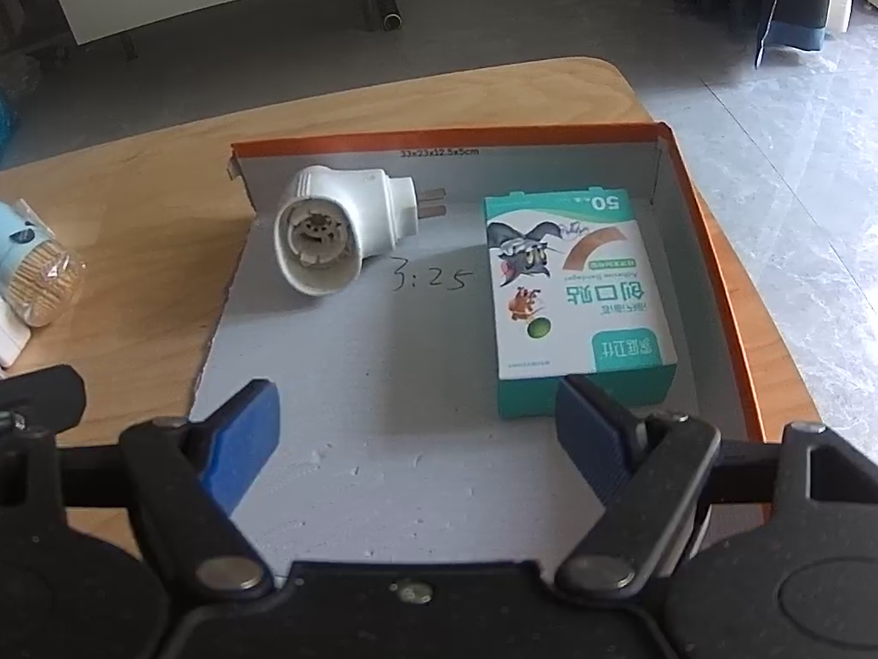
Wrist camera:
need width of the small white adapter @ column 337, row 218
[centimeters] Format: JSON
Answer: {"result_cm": 6.8}
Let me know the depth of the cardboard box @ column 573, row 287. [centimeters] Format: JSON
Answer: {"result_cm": 24.8}
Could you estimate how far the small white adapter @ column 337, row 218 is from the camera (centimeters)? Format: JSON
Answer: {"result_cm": 27.9}
